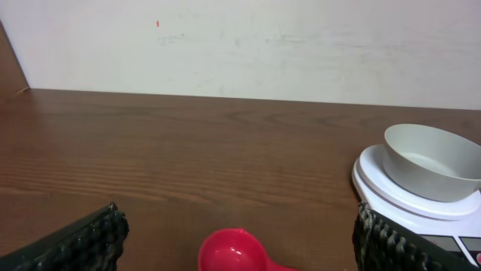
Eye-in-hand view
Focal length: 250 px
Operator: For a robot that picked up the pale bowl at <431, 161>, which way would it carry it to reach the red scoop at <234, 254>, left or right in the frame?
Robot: left
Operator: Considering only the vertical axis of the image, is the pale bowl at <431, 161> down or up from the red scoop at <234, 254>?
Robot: up
